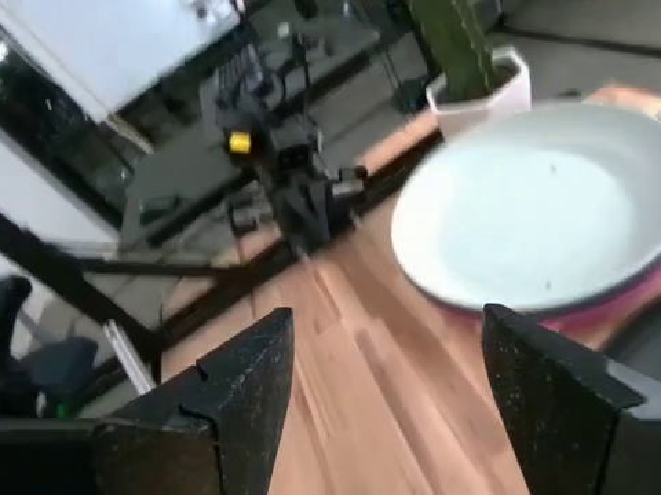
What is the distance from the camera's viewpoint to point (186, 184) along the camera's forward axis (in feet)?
3.87

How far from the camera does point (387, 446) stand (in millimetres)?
463

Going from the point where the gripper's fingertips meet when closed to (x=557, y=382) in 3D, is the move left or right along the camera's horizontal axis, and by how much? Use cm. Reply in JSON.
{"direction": "right", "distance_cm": 2.2}

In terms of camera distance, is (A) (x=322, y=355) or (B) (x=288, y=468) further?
(A) (x=322, y=355)

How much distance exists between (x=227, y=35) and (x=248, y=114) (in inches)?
122.92

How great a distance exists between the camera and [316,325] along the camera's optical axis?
0.65m

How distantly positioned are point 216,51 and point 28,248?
306.0 centimetres

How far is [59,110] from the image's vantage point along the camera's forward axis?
132.53 inches

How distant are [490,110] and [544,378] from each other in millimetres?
567

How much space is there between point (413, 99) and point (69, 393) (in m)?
2.68

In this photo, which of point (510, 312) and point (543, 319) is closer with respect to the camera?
point (510, 312)

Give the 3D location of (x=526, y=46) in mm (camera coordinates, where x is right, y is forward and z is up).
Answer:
(1257, 2799, 1290)

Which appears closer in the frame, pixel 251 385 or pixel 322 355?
pixel 251 385

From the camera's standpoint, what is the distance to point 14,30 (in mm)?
3008

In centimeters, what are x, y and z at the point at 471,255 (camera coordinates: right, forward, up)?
(10.2, 31.9, -0.6)

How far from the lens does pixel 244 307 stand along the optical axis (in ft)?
2.56

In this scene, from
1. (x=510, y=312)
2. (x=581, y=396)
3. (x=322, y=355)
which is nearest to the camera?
(x=581, y=396)

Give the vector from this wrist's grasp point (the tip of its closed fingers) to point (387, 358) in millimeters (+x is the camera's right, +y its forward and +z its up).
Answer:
(56, 435, -116)

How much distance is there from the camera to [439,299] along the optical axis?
285 millimetres

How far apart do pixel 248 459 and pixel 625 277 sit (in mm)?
233

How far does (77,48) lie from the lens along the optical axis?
3129 millimetres

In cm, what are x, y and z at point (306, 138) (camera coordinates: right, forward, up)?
(-2.8, 53.4, 13.0)

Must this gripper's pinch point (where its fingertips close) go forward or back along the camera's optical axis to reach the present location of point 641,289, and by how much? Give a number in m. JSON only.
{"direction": "forward", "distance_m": 0.142}

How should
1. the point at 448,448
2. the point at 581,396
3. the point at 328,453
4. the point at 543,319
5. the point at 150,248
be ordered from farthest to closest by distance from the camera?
the point at 150,248 → the point at 328,453 → the point at 448,448 → the point at 543,319 → the point at 581,396

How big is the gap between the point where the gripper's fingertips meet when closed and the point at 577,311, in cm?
18.1

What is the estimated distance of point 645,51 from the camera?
2.16 metres
